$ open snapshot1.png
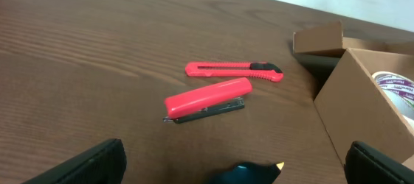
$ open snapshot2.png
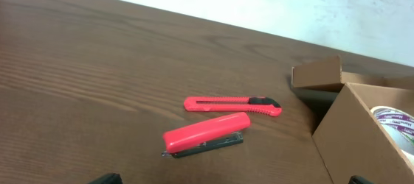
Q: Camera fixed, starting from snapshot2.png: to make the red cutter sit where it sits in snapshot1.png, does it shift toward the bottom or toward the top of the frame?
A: toward the top
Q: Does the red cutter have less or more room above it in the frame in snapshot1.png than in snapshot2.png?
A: less
